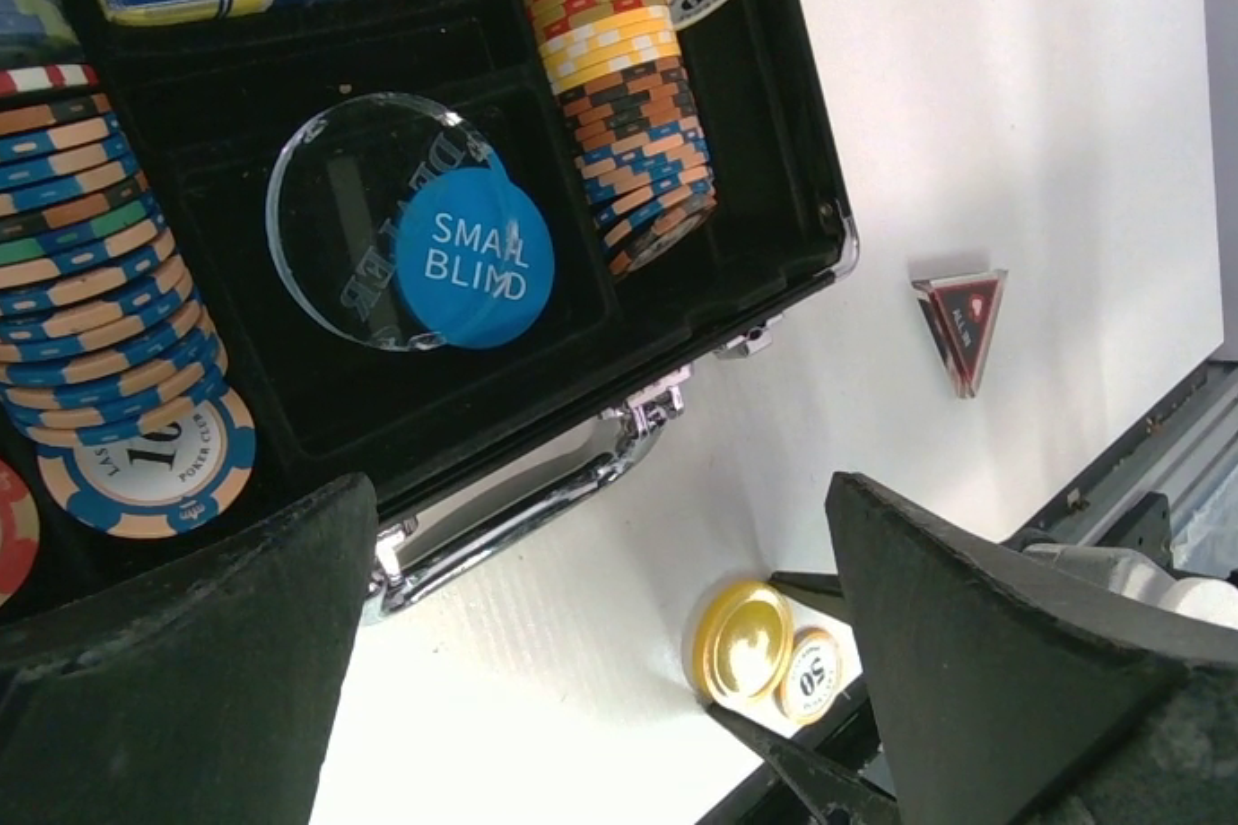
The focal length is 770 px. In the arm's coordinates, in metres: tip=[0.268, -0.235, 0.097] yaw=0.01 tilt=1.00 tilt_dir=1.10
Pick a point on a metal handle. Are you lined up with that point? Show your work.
Metal handle: at (470, 538)
Going straight down, the gripper lands at: (480, 462)
Error right in the image ≈ 0.012 m
Error up in the image ≈ -0.026 m
Image right, in the arm's axes = (cos(yaw), sin(yaw)) = (cos(0.01), sin(0.01)) = (1.000, 0.010)
Image up, in the arm's axes = (-sin(yaw), cos(yaw)) = (-0.010, 1.000)
Move = error right * image right + error up * image up = 0.012 * (1.000, 0.010) + (-0.026) * (-0.010, 1.000) = (0.012, -0.026) m
Goal = tip + move = (0.268, -0.235) + (0.012, -0.026) = (0.280, -0.261) m
Distance to move = sqrt(0.012^2 + (-0.026)^2) = 0.029 m
Lined up (within 0.02 m)? 0.029 >= 0.02, so no
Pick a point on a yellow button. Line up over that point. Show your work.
Yellow button: at (741, 650)
Going straight down, the gripper lands at: (480, 462)
Error right in the image ≈ 0.128 m
Error up in the image ≈ -0.086 m
Image right, in the arm's axes = (cos(yaw), sin(yaw)) = (cos(0.01), sin(0.01)) = (1.000, 0.010)
Image up, in the arm's axes = (-sin(yaw), cos(yaw)) = (-0.010, 1.000)
Move = error right * image right + error up * image up = 0.128 * (1.000, 0.010) + (-0.086) * (-0.010, 1.000) = (0.129, -0.085) m
Goal = tip + move = (0.268, -0.235) + (0.129, -0.085) = (0.397, -0.320) m
Distance to move = sqrt(0.129^2 + (-0.085)^2) = 0.154 m
Lined up to begin with (within 0.02 m)? 0.154 >= 0.02, so no
